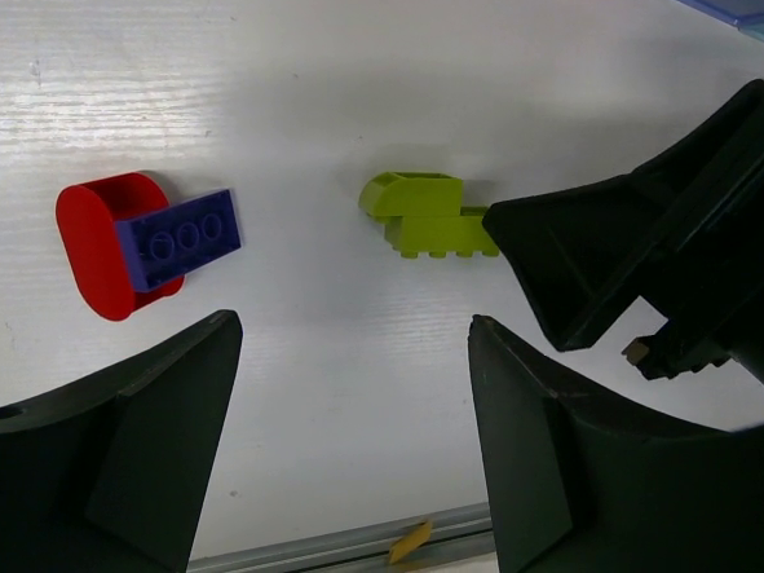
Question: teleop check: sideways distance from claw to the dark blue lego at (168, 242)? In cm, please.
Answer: Left by 8.4 centimetres.

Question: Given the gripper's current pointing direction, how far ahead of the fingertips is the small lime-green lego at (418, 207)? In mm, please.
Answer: 108 millimetres.

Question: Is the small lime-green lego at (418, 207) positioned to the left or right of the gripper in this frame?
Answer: Right.

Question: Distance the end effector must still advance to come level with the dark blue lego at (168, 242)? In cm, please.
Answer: 7.0 centimetres.

